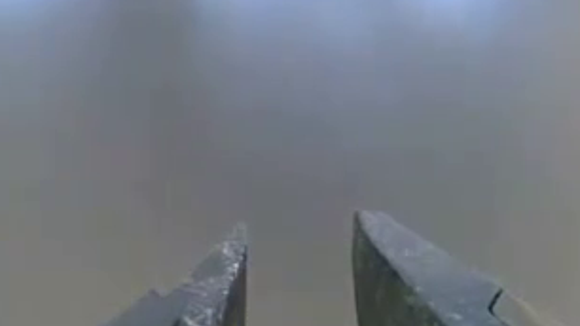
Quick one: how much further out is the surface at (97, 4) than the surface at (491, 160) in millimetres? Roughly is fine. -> 86
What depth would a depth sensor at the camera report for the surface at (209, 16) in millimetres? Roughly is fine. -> 347
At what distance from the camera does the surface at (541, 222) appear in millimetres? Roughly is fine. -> 244
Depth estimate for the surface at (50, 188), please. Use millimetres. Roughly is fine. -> 248
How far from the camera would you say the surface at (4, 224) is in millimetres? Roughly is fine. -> 232
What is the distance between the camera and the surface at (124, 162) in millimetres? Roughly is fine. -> 260
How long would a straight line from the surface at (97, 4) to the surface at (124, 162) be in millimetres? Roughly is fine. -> 140
